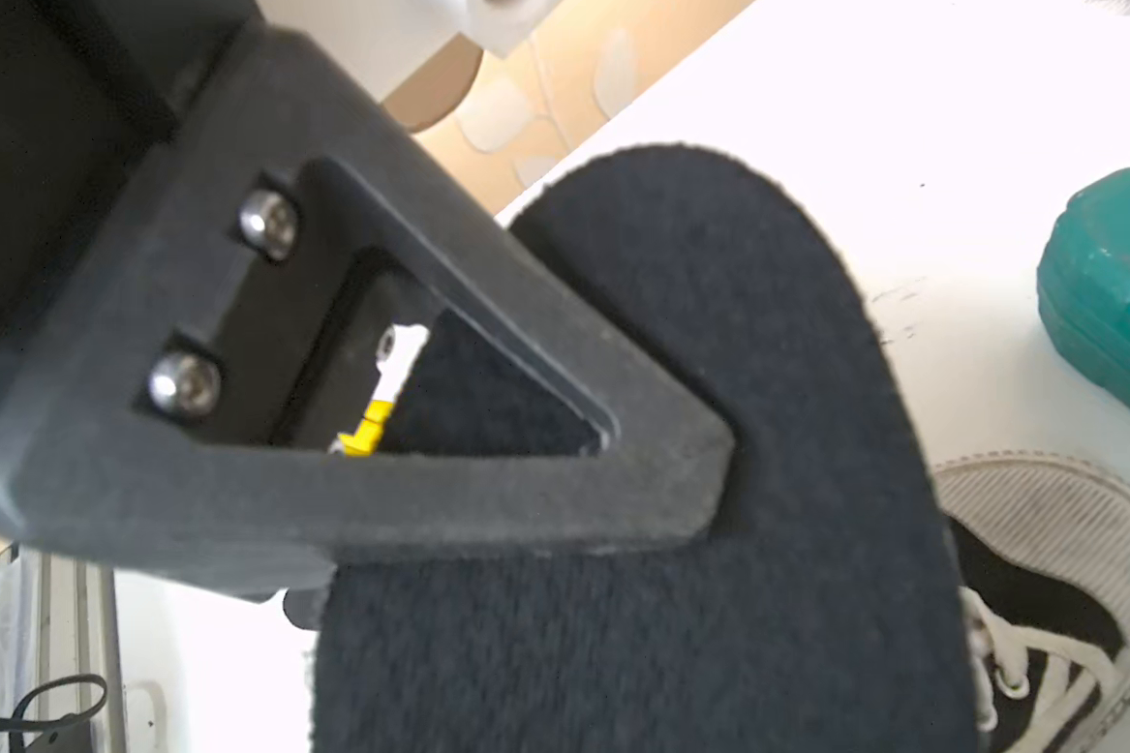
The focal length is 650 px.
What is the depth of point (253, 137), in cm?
7.9
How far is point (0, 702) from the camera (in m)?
0.453
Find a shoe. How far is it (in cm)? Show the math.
Position in the image: (1068, 559)
Edges: (1047, 454), (1088, 748)
Size in pixels = sqrt((1088 - 1047)^2 + (748 - 454)^2) = 297 px
Real size ≈ 8.8 cm
Depth = focal length * real size / size in pixels = 650 * 8.8 / 297 = 19.3 cm
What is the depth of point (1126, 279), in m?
0.230
